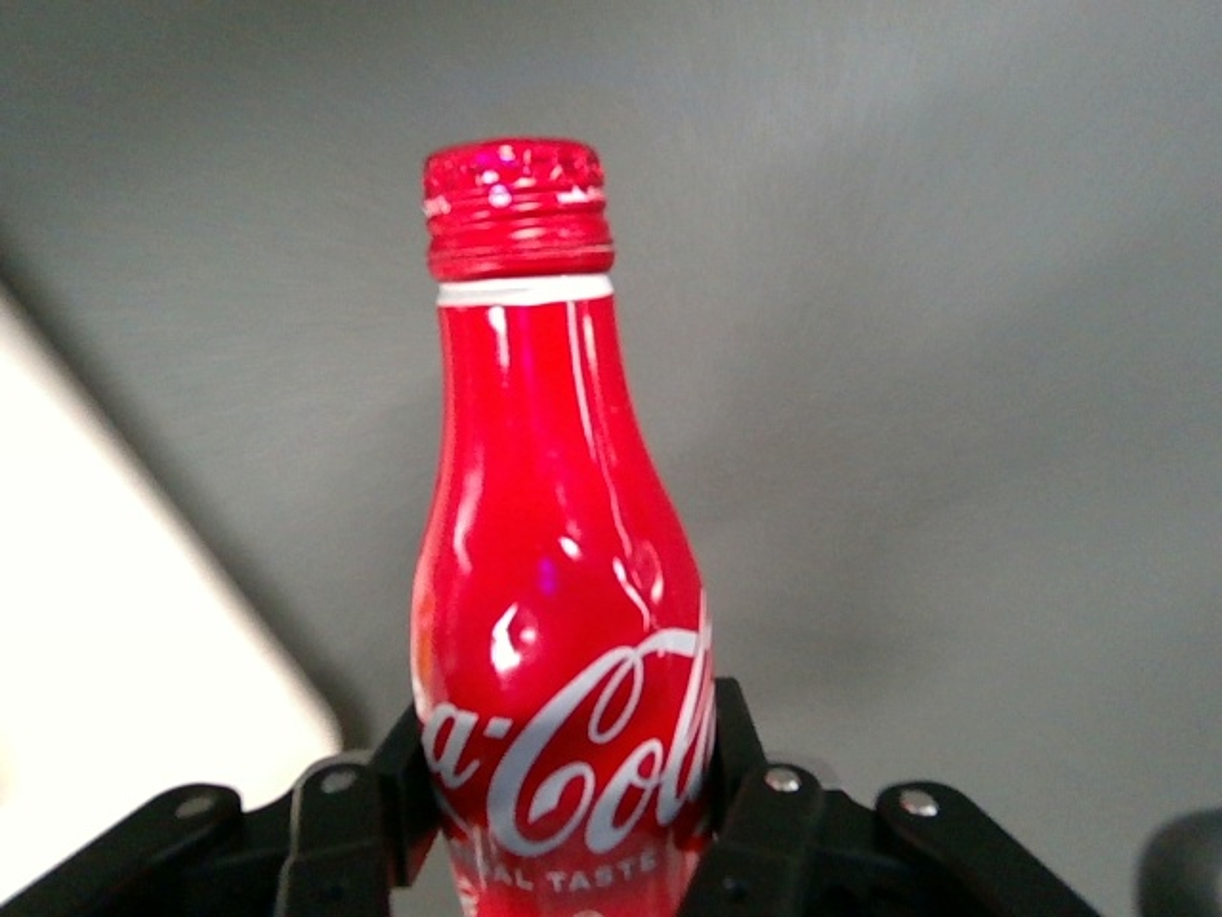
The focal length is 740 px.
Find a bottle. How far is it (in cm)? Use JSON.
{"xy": [562, 650], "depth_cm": 11.1}
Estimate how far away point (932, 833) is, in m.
0.092
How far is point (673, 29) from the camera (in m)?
0.214
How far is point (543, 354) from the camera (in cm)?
11.0
